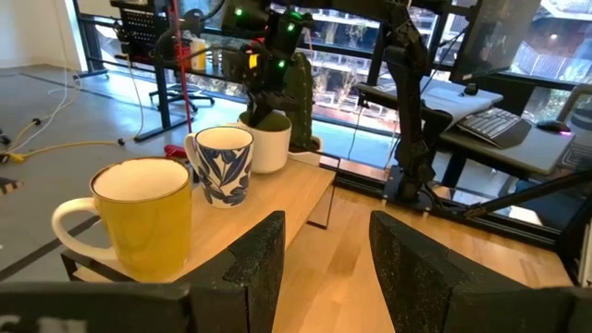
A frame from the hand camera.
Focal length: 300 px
Q: Would you say the white mug located at (272, 137) or the yellow mug located at (141, 188) is farther from the gripper's fingertips?
a) the white mug
b) the yellow mug
A: a
Q: Is the direct distance between the patterned mug located at (218, 147) and the gripper's fingertips over 0.2m?
a) No
b) Yes
A: b
Q: Can you confirm whether the handle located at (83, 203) is to the right of the gripper?
a) No
b) Yes
A: a
Q: relative to the camera, is the handle farther or closer than the patterned mug located at (218, 147)?
a) closer
b) farther
A: a
Q: Quick one: in the image, is the patterned mug located at (218, 147) down or up from the handle?
a) down
b) up
A: b
